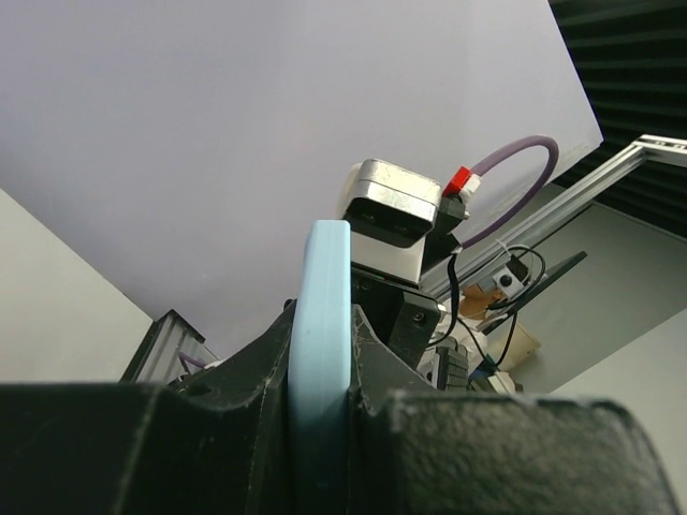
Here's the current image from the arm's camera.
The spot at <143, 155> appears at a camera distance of 71.5 centimeters.
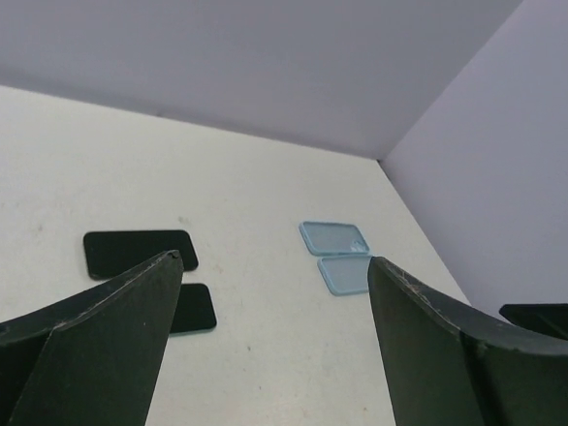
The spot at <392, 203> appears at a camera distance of 95.3 centimeters.
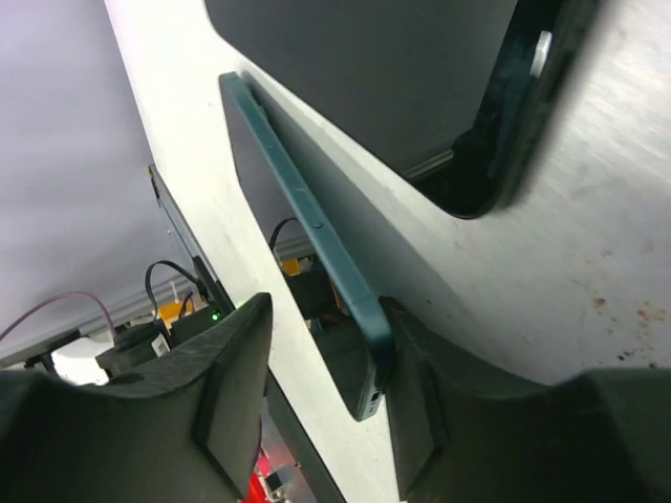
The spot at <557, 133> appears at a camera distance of 7.2 centimeters.
